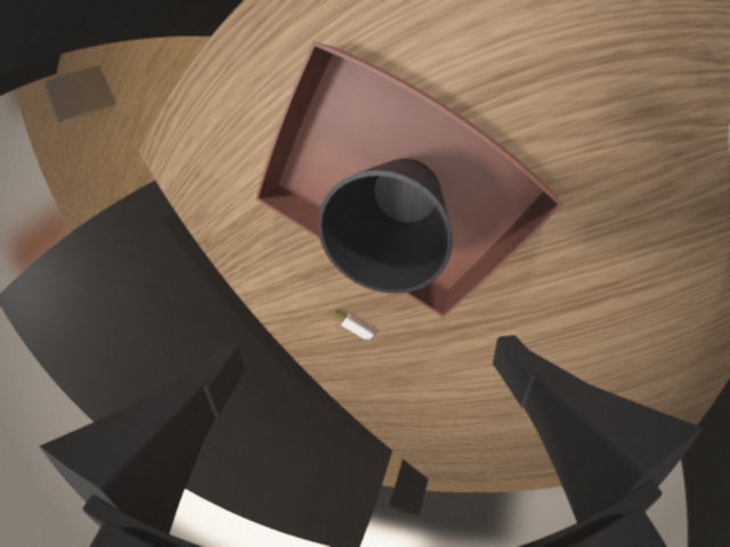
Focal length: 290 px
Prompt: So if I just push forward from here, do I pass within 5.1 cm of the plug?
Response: no

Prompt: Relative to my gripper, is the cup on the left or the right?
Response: Should be right.

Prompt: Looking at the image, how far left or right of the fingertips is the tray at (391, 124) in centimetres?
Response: Estimate: 2.1 cm to the right.

